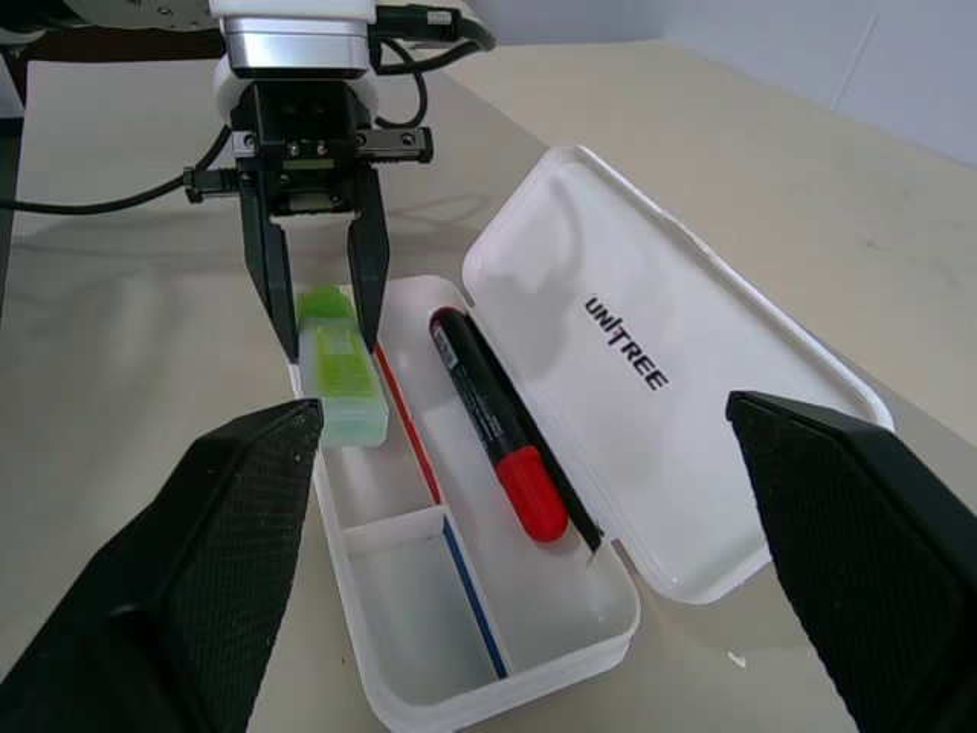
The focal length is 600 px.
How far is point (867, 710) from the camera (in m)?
0.066
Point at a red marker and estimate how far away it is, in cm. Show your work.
Position in the image: (516, 461)
Edges: (478, 434), (516, 415)
Size in the image = √((516 − 478)² + (434 − 415)²) = 42 px
True size ≈ 1.7 cm
Distance = focal length × true size / size in the image = 600 × 1.7 / 42 = 24.3 cm
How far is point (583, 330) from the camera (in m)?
0.240
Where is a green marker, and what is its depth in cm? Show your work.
Position in the image: (338, 370)
Edges: (301, 382), (369, 358)
Size in the image = √((369 − 301)² + (382 − 358)²) = 72 px
True size ≈ 2.6 cm
Distance = focal length × true size / size in the image = 600 × 2.6 / 72 = 21.7 cm
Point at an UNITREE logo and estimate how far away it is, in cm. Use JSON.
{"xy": [622, 342], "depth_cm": 22.5}
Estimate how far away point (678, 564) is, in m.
0.186
